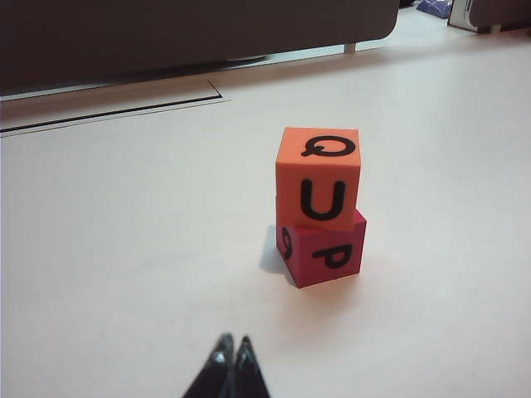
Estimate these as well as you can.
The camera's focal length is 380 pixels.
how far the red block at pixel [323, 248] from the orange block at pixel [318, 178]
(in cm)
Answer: 5.7 centimeters
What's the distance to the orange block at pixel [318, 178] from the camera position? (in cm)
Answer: 23.3 centimeters
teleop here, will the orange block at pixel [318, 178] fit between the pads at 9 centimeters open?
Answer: yes
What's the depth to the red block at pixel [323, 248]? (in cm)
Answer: 26.4 centimeters
